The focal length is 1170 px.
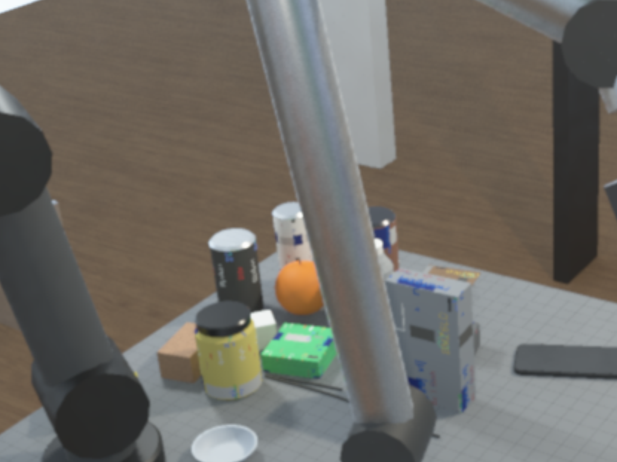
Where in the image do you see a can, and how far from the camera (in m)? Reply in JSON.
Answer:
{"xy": [237, 268], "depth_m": 1.669}

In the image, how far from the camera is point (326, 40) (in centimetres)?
106.2

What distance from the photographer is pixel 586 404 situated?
1.44 meters

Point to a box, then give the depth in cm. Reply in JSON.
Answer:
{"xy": [180, 357], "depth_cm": 156.2}

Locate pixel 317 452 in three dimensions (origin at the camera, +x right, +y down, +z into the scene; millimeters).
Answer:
(11, 266, 1410)

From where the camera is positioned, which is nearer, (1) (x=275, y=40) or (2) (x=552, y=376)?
(1) (x=275, y=40)

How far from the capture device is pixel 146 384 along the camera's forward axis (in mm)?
1585

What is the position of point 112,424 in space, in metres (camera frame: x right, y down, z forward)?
(-0.221, 0.217, 1.329)

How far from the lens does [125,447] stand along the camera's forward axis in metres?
1.35

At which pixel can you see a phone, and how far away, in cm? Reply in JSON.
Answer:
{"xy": [570, 361], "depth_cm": 151.5}

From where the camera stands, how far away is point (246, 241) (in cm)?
166.9

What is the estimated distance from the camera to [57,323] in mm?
1274

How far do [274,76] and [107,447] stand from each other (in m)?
0.51

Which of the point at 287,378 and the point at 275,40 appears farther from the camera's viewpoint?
the point at 287,378

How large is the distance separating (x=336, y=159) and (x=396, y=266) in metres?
0.65

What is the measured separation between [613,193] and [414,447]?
0.34m

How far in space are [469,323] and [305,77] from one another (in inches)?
19.07

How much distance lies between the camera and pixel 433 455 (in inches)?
54.38

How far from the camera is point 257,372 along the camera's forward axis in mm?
1532

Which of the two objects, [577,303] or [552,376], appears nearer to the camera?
[552,376]
